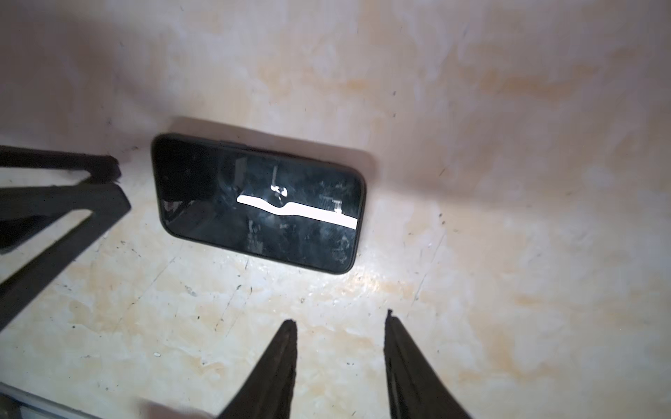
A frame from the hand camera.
### Point 394,141 is how far from the camera?
approx. 152 mm

### Let me know the depth of point 240,369.
approx. 214 mm

### am i right that point 238,39 is further from camera than point 173,309
Write 1 for yes and 0 for no.
0

